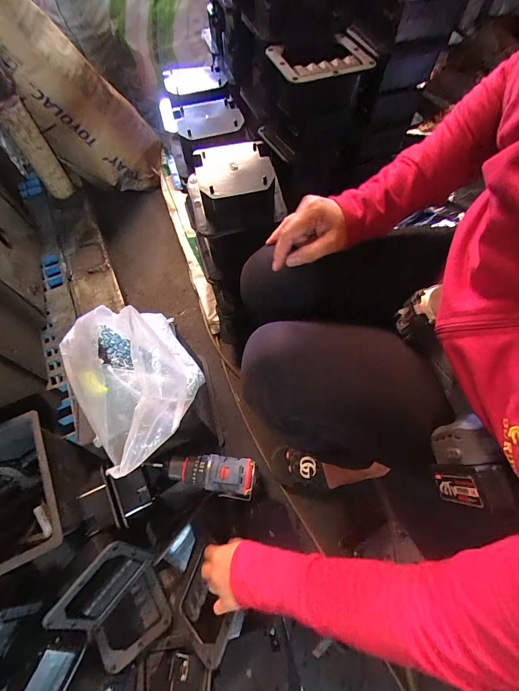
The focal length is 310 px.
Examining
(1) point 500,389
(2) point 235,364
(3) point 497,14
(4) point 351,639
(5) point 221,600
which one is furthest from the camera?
(3) point 497,14

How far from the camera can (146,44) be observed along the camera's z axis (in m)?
1.824

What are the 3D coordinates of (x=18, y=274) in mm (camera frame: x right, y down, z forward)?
(-619, -183, 807)

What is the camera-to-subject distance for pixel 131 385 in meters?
0.488

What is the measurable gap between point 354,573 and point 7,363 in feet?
2.402

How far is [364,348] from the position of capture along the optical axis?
0.401 m

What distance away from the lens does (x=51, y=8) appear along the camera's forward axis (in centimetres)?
112.1

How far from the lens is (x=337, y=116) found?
56.2 cm

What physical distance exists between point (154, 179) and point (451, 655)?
4.653 feet

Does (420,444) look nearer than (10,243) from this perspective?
Yes

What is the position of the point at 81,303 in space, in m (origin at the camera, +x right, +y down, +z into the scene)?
(-0.502, -0.120, 0.884)

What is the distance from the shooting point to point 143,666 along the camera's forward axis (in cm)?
55.7

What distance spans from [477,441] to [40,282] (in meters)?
1.059

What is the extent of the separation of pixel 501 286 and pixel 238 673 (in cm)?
67.9

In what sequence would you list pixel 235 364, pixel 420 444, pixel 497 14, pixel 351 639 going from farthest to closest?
pixel 497 14 → pixel 235 364 → pixel 420 444 → pixel 351 639

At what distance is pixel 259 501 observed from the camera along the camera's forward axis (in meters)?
0.684

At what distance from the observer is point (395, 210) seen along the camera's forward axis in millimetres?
380

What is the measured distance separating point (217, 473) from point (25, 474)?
0.445 metres

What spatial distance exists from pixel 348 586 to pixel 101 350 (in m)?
0.449

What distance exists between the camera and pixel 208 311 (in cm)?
93.0

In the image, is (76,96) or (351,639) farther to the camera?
(76,96)

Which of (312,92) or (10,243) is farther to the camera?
(10,243)

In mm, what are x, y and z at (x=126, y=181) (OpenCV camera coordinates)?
(-496, -612, 1175)
